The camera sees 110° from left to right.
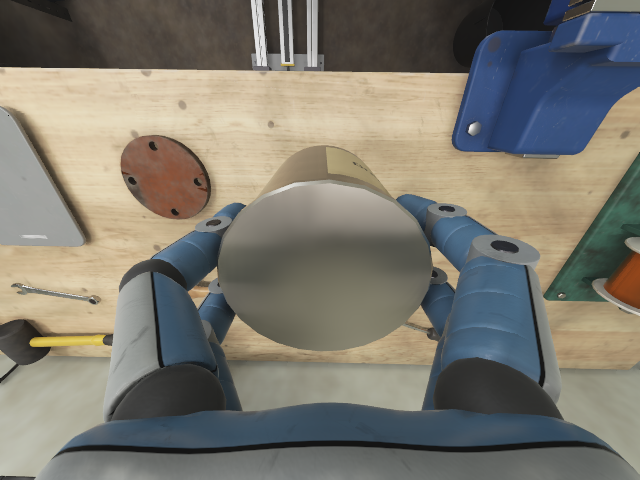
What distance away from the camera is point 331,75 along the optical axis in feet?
0.951

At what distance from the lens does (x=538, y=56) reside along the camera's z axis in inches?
9.44

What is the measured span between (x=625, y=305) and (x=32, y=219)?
0.961 metres

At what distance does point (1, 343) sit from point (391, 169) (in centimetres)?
87.3

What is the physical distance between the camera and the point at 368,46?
0.970m

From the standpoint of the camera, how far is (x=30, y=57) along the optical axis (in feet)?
3.309

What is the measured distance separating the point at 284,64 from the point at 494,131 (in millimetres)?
998

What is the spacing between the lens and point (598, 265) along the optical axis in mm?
411

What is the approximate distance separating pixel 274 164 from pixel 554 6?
347mm

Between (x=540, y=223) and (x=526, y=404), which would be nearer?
(x=526, y=404)

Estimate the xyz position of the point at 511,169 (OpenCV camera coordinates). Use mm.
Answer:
(291, -107, 344)

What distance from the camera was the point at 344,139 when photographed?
327mm

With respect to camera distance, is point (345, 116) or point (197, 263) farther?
point (345, 116)

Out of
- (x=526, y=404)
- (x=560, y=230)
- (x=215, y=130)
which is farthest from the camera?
(x=560, y=230)

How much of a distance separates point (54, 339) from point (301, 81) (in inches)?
30.25

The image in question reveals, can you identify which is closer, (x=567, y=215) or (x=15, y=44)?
(x=567, y=215)

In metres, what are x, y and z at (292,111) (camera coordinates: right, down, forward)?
(-0.038, -0.176, 0.311)

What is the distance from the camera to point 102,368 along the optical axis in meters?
0.577

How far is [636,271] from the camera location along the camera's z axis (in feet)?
1.102

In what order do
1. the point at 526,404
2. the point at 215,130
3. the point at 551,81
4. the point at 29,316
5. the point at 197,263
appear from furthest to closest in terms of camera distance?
1. the point at 29,316
2. the point at 215,130
3. the point at 551,81
4. the point at 197,263
5. the point at 526,404

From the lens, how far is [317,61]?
3.172 feet

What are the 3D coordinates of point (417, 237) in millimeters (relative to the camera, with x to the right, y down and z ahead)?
(38, -1, 87)

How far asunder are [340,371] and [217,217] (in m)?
0.593
